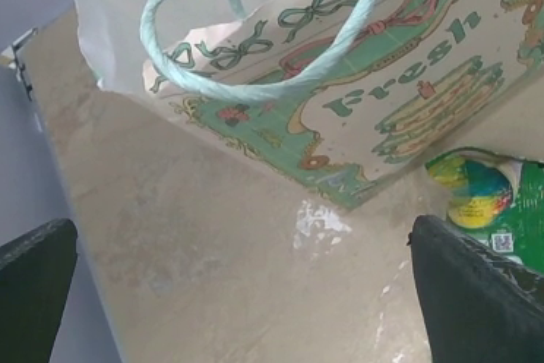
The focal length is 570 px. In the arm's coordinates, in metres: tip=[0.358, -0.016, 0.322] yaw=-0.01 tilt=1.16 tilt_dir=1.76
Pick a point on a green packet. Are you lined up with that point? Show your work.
Green packet: at (534, 212)
Going straight down, the gripper lands at: (430, 276)
Offset right in the picture: about 0.074 m
Offset up in the picture: about 0.034 m
Picture right, in the arm's axes = (cos(yaw), sin(yaw)) = (cos(-0.01), sin(-0.01)) = (1.000, -0.010)
Picture up, in the arm's axes = (-sin(yaw), cos(yaw)) = (0.010, 1.000)
Move = offset right * picture right + offset up * picture up = 0.074 * (1.000, -0.010) + 0.034 * (0.010, 1.000) = (0.074, 0.033) m
Goal = tip + move = (0.358, -0.016) + (0.074, 0.033) = (0.432, 0.017) m
Length of the move = sqrt(0.074^2 + 0.033^2) = 0.081 m
Lined up (within 0.02 m)? 0.081 >= 0.02, so no
